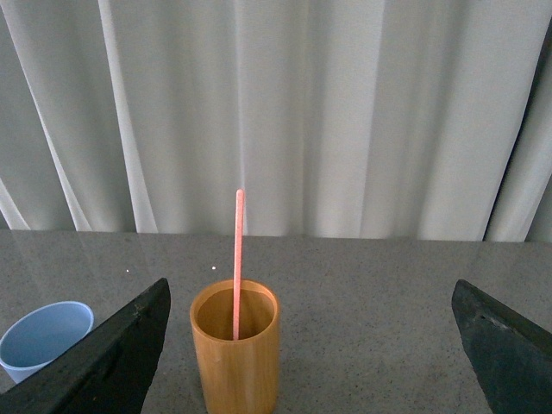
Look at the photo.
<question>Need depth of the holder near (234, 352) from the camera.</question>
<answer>Close to 28.5 centimeters.</answer>
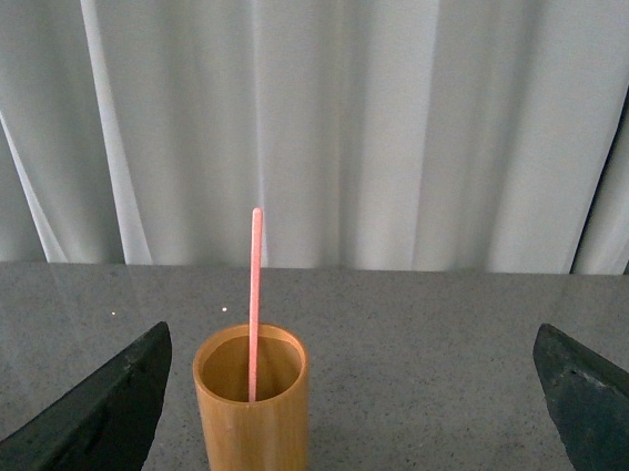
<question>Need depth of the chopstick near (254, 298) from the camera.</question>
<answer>Close to 33.5 centimeters.</answer>
